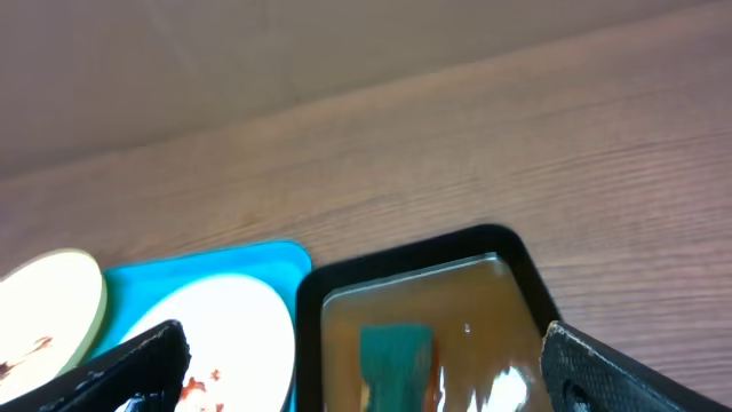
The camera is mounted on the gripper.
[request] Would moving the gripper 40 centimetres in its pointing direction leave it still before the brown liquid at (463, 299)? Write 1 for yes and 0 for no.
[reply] 0
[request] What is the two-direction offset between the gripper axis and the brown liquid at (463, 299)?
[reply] Right by 8.2 centimetres; down by 12.7 centimetres
